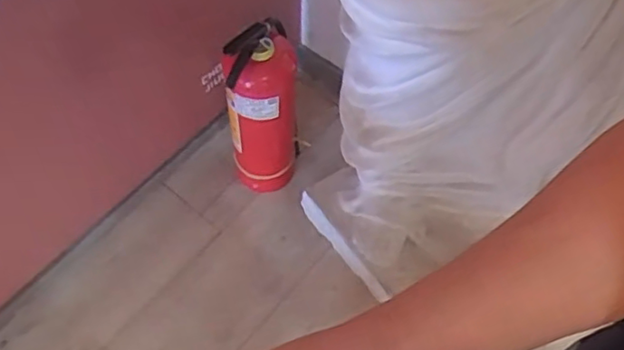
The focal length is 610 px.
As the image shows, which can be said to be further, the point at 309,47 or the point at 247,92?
the point at 309,47

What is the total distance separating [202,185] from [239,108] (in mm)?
335

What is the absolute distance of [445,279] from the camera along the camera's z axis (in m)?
0.335

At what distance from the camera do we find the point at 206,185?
138.8 centimetres

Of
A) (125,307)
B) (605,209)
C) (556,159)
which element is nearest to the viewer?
(605,209)

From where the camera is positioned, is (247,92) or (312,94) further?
(312,94)

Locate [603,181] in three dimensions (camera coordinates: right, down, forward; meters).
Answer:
(0.151, 0.003, 0.317)

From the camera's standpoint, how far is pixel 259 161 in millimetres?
1282

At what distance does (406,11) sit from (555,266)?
33.1 cm

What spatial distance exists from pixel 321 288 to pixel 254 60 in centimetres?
51.2

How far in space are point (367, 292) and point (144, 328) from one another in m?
0.455

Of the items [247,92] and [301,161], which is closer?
[247,92]

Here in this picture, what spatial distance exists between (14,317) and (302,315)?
1.849 ft

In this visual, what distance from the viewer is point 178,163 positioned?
1.404 m

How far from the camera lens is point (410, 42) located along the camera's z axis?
0.629m

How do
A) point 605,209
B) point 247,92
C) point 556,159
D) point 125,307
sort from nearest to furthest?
1. point 605,209
2. point 556,159
3. point 247,92
4. point 125,307

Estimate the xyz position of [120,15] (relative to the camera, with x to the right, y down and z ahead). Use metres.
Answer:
(-0.364, -0.304, 1.161)

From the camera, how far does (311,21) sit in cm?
130.1

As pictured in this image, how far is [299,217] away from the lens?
135.8 cm

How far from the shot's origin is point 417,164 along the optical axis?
3.560ft

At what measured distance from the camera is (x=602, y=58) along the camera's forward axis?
26.48 inches

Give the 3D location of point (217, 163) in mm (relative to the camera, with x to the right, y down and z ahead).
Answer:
(-217, -27, 1407)

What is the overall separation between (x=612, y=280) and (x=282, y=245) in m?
1.031
